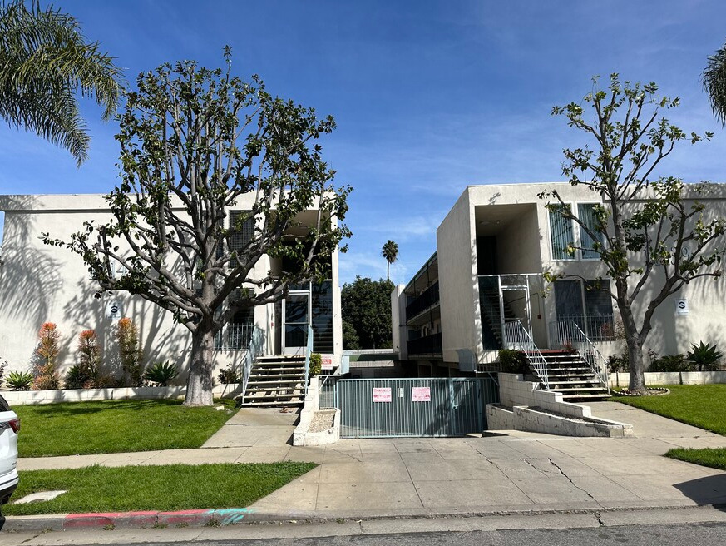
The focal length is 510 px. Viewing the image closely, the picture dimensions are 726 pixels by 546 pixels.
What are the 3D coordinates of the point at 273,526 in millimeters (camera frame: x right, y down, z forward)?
(-1012, 2855, 5805)

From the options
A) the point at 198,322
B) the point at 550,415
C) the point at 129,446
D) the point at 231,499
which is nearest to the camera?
the point at 231,499

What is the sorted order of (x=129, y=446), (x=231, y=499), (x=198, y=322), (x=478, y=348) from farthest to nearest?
(x=478, y=348) > (x=198, y=322) > (x=129, y=446) > (x=231, y=499)

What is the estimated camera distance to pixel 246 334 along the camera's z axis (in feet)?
61.1

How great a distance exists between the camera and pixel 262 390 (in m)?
15.4

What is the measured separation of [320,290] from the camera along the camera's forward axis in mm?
21359

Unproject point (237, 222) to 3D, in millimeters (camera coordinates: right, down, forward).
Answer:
(-3193, -1279, 13094)

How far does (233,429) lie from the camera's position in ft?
38.5

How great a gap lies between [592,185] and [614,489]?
477 inches

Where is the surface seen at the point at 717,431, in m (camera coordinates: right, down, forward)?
(7.19, 3.22, 10.45)

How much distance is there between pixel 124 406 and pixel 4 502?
10122mm

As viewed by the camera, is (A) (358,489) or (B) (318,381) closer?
(A) (358,489)

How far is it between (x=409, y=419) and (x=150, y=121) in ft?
38.0

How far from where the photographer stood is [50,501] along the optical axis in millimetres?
6359

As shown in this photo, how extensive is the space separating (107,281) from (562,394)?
1288 cm

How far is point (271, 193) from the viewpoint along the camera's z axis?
49.2 feet

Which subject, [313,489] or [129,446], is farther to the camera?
[129,446]

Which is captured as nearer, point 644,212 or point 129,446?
point 129,446

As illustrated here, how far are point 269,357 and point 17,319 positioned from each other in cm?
948

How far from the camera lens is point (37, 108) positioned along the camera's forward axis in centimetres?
1445

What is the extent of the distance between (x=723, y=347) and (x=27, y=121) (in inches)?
922

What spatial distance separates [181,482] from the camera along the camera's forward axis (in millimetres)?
7129

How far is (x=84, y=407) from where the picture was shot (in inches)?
585
